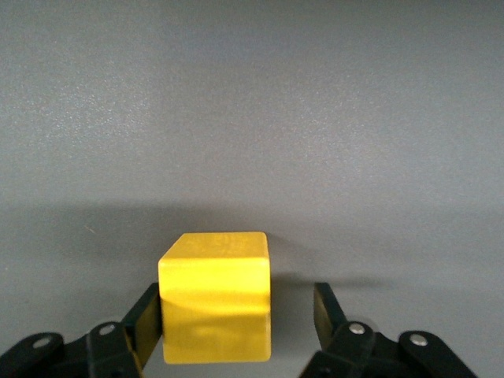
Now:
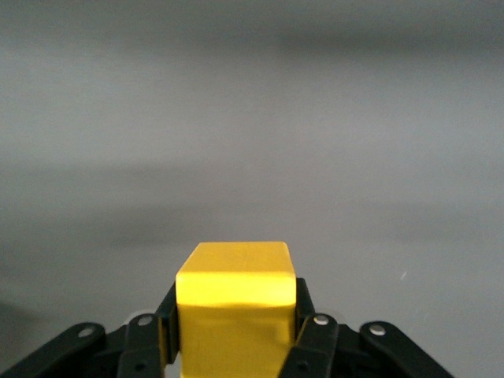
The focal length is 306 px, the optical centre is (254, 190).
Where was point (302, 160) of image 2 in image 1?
[217, 215]
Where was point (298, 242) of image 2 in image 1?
out of view
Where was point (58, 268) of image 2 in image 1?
out of view
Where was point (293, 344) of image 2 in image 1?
moved
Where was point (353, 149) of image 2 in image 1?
[332, 193]
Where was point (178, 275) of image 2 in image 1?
moved
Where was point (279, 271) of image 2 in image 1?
moved
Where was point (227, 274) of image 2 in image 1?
moved
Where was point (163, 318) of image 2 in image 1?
on the gripper
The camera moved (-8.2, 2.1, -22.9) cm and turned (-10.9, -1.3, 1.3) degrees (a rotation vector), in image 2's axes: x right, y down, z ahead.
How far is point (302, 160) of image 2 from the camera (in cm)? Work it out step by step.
Match in image 1: (217, 215)
Lens distortion: small
With the camera's turn undone = (217, 215) rotated by (10.9, 1.3, -1.3) degrees = (224, 157)
Shift in x = 224 - 302 = -78 px
Pixels from centre = 224 - 254 = -30 px
Depth = (focal length * move right - pixels from centre * move ahead) / shift = (306 * (-8.2) - (-30) * (-22.9)) / (-78) = (-2509.2 - 687) / (-78) = -3196.2 / (-78) = 41.0 cm
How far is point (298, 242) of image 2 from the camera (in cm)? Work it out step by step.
Match in image 1: out of view, so can't triangulate
Estimated depth: about 44.5 cm
